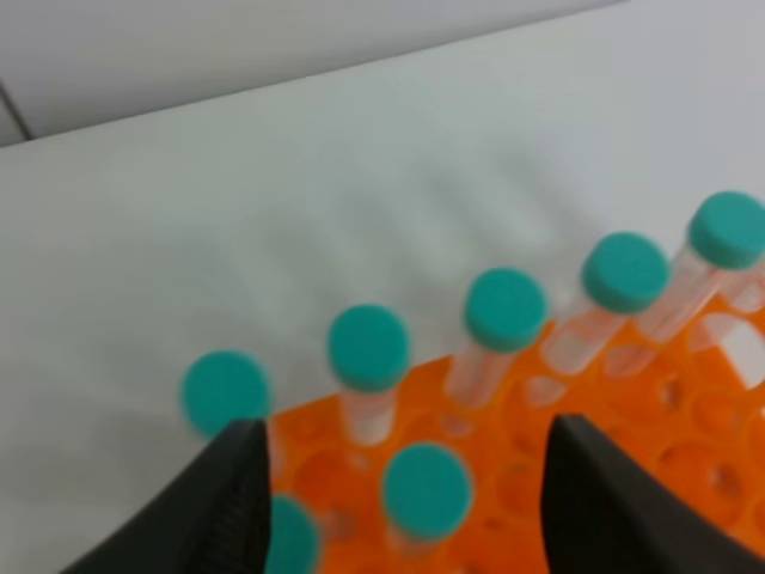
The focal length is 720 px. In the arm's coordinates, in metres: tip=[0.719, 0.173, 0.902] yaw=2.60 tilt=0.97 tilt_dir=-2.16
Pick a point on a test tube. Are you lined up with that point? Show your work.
Test tube: pixel (367, 352)
Where the gripper would land if it went straight down: (392, 527)
Gap right in the picture: about -0.005 m
Gap up in the picture: about 0.041 m
Picture right, in the arm's axes = (cos(yaw), sin(yaw)) = (cos(2.60), sin(2.60)) = (-0.857, 0.516)
Picture up, in the arm's axes = (-sin(yaw), cos(yaw)) = (-0.516, -0.857)
Move = gap right * picture right + gap up * picture up = -0.005 * (-0.857, 0.516) + 0.041 * (-0.516, -0.857) = (-0.017, -0.038) m
New position = tip + move = (0.719, 0.173) + (-0.017, -0.038) = (0.702, 0.135) m
Distance to move = sqrt((-0.017)^2 + (-0.038)^2) = 0.042 m
Lined up (within 0.02 m)? 0.042 >= 0.02, so no
